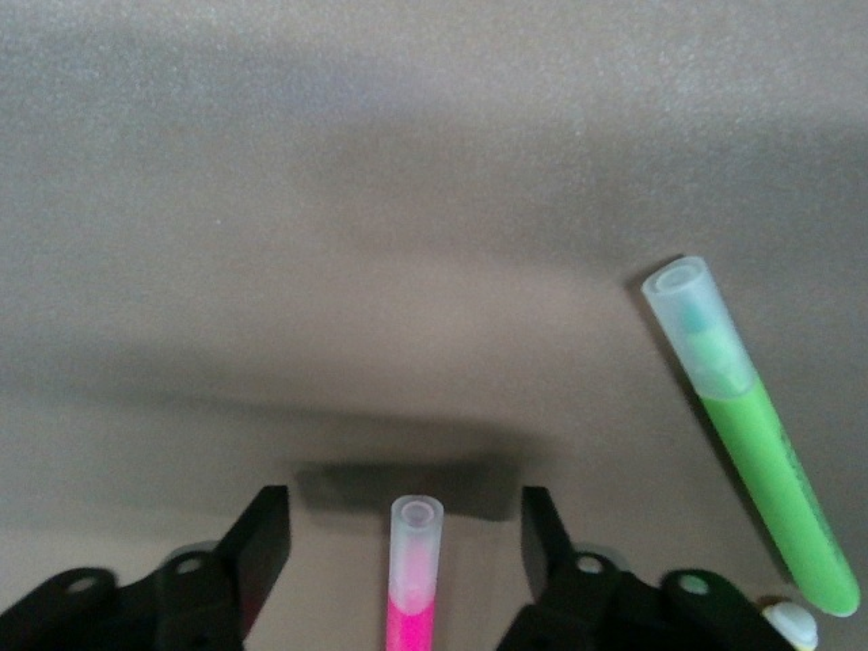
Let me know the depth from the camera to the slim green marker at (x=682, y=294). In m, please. 0.125
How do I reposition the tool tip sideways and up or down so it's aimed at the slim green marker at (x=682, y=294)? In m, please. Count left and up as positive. -0.069, 0.074
